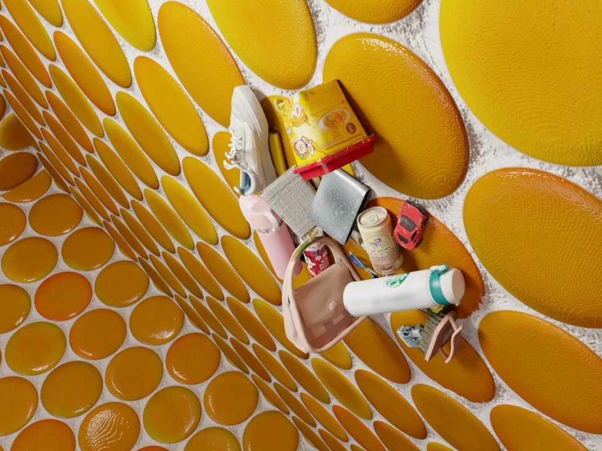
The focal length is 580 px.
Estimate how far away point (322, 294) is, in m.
1.153
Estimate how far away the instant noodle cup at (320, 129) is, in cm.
87.8
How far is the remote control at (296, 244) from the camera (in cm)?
131.7
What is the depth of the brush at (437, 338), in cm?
106.9
